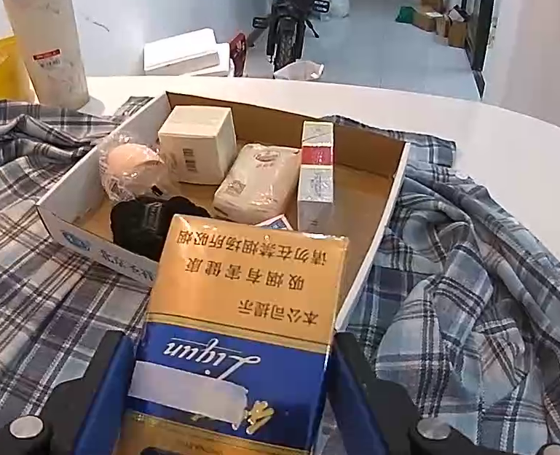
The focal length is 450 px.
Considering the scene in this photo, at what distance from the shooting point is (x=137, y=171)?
0.330 m

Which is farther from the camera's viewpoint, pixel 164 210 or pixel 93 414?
pixel 164 210

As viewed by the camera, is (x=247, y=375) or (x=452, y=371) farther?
(x=452, y=371)

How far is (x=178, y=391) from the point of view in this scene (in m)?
0.100

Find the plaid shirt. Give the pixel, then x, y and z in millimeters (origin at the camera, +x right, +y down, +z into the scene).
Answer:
[502,321], at (149, 61, 267)

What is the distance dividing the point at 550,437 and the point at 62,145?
48.2 cm

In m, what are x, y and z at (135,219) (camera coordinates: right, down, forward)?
(-0.097, -0.006, 0.290)

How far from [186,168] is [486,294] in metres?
0.253

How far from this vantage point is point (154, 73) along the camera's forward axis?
136.4 centimetres

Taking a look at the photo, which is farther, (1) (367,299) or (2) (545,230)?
(2) (545,230)

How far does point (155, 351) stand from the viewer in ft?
0.342

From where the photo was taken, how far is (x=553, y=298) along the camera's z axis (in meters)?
0.255

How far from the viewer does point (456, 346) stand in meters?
0.244

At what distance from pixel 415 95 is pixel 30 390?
1.652 feet

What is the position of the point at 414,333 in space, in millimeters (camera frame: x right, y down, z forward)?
(80, 62, 251)

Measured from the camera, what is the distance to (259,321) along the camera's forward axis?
10.7 centimetres

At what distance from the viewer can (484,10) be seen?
212.4 centimetres

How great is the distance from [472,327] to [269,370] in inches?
8.12
